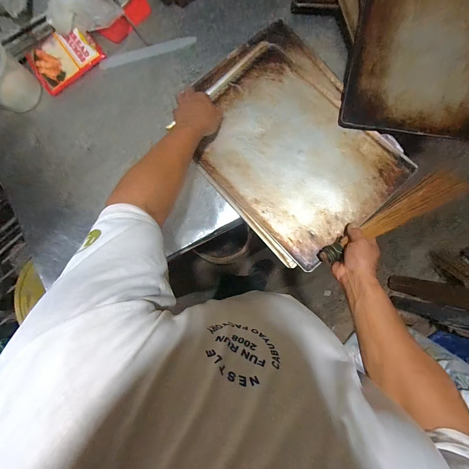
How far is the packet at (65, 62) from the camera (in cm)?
60.6
